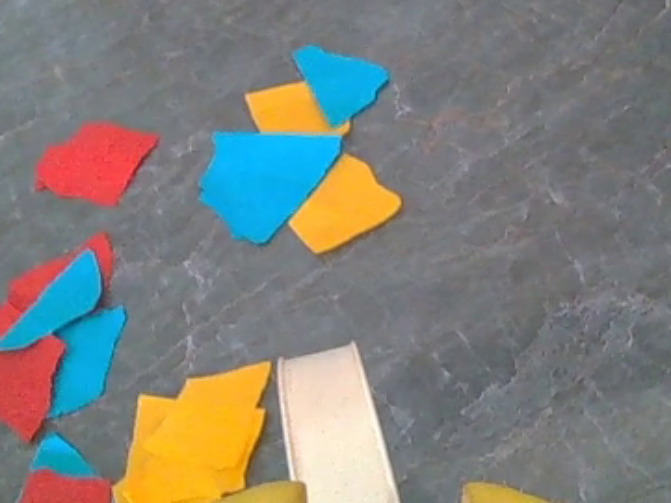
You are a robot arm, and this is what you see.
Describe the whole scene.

The view looks at a dark grey surface with pale veins, like stone. Torn-looking flat pieces in red, blue and yellow are scattered in overlapping groups on the left and around the upper middle, while the right side is mostly bare. A cream-coloured flat object reaches in from the bottom, with yellowish gripper tips on either side of it.

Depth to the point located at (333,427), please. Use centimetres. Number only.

16.9

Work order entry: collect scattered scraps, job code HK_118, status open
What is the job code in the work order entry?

The job code is HK_118.

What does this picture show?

Flat, irregular scraps in red, blue and yellow lie on a grey stone-look surface, with a pale flat object between yellowish gripper tips at the bottom edge.

